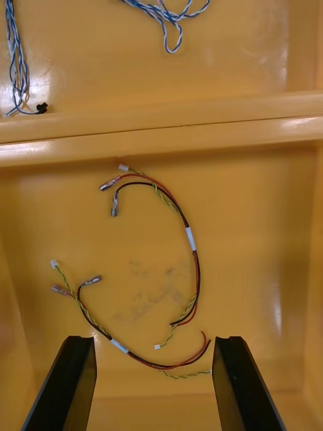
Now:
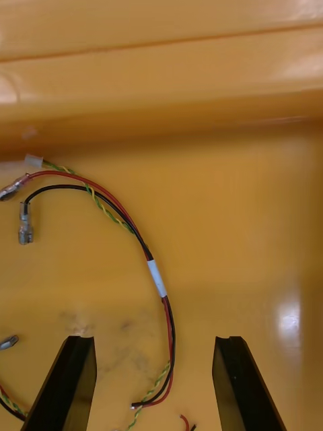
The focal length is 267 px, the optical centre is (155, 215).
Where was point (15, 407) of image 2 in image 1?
[96, 323]
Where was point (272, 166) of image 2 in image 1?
[260, 173]
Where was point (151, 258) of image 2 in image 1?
[188, 226]
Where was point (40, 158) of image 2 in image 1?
[127, 166]
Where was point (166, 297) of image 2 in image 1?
[195, 251]
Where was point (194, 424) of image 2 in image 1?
[210, 339]
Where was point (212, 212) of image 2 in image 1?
[224, 199]
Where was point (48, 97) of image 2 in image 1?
[161, 144]
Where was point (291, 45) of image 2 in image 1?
[262, 126]
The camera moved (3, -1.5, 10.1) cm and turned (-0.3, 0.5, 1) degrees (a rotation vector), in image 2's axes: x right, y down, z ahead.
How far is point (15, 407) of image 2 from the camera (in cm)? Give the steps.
Same point in image 1: (96, 323)
Lens distortion: too large to triangulate
Estimated depth ~ 17.2 cm
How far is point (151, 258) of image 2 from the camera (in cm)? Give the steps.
Same point in image 1: (188, 226)
Lens distortion: small
With the camera's turn undone = (188, 226) rotated by (0.3, -0.5, -1) degrees = (186, 224)
Shift in x = 186 - 151 = 35 px
Pixels from centre = 186 - 155 = 31 px
Depth = (focal length * move right - pixels from centre * move ahead) / shift = (267 * 3 - 31 * 10.1) / 35 = (801 - 313.1) / 35 = 487.9 / 35 = 13.9 cm
